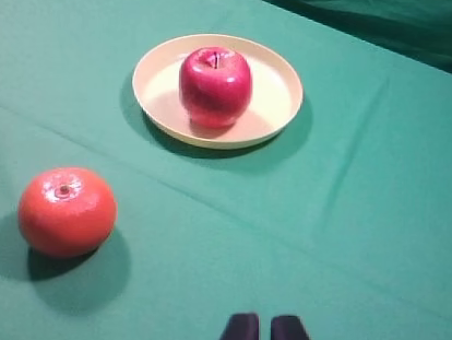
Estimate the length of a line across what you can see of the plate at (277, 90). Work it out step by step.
Actual span ~ 18.4 cm
Opposite edges: (133, 91), (302, 91)
Span in the image = 302 - 133 = 169 px
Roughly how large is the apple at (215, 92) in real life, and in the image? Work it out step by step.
Actual span ~ 7.9 cm
Opposite edges: (215, 46), (215, 127)
Span in the image = 127 - 46 = 81 px
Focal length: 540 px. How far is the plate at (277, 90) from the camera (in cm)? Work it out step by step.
Distance = focal length * actual span / span in the image = 540 * 18.4 / 169 = 58.8 cm
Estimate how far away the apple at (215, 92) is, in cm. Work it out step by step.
Distance = focal length * actual span / span in the image = 540 * 7.9 / 81 = 52.7 cm
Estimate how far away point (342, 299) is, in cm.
45.6
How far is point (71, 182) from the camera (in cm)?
42.0
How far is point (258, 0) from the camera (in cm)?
74.3
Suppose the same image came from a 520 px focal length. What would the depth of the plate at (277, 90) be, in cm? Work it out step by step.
Distance = focal length * actual span / span in the image = 520 * 18.4 / 169 = 56.6 cm
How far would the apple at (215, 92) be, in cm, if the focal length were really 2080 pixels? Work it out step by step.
Distance = focal length * actual span / span in the image = 2080 * 7.9 / 81 = 202.9 cm
